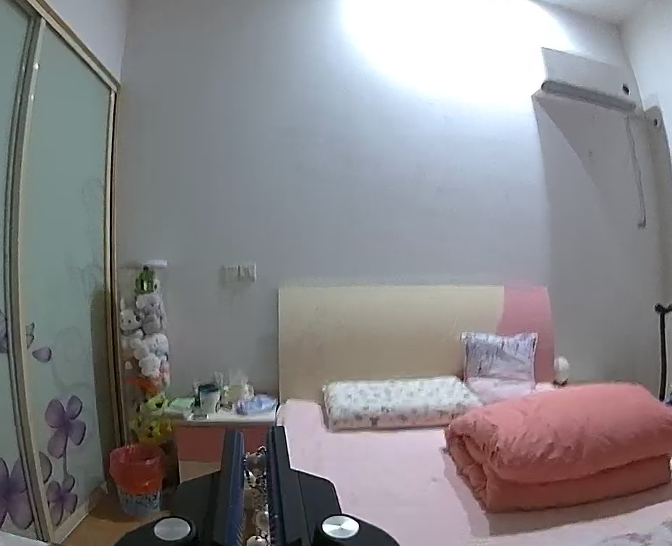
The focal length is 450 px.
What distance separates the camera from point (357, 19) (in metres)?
2.36

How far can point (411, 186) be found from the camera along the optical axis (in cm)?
230.3

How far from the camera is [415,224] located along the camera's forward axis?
228.7 cm

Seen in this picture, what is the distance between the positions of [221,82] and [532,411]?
2174mm

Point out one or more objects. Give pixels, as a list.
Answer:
- beaded chain necklace [256,488]

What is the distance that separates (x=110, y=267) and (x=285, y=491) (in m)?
2.33

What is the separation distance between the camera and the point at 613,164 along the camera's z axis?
7.988ft

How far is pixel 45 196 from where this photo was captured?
1.50 metres

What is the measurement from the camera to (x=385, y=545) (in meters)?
0.07

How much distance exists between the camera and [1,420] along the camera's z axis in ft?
3.71

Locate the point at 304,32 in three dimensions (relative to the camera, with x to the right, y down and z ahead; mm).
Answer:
(-125, -1407, 2332)

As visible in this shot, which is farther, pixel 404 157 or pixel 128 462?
pixel 404 157

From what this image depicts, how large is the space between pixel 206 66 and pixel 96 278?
133.3cm

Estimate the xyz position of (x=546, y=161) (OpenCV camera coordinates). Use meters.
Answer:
(1.266, -0.682, 2.385)

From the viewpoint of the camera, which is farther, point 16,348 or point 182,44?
point 182,44

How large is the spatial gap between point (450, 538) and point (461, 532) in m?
0.04

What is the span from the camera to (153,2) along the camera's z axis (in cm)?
229.3

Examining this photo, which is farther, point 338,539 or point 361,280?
point 361,280
